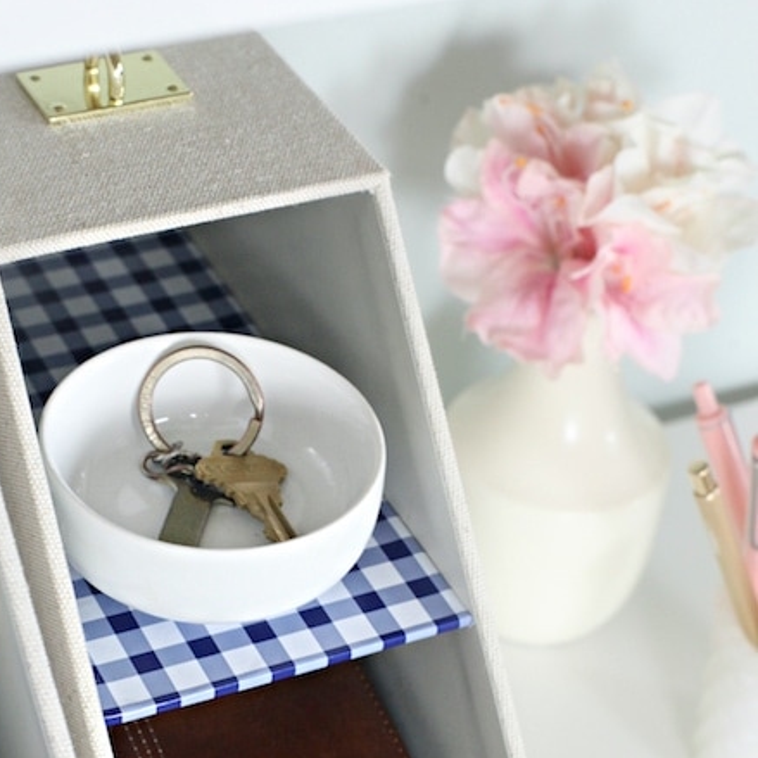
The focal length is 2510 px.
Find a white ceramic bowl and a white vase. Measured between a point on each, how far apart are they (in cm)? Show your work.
White ceramic bowl: at (195, 422), depth ≈ 66.4 cm
White vase: at (560, 492), depth ≈ 79.4 cm
Gap in the image plane ≈ 11.2 cm
Depth gap = 79.4 - 66.4 = 13.0 cm
Total distance = sqrt(gap in the image plane^2 + depth gap^2) = sqrt(11.2^2 + 13.0^2) = 17.2 cm
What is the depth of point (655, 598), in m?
0.88
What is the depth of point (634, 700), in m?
0.83
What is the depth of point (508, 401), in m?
0.80
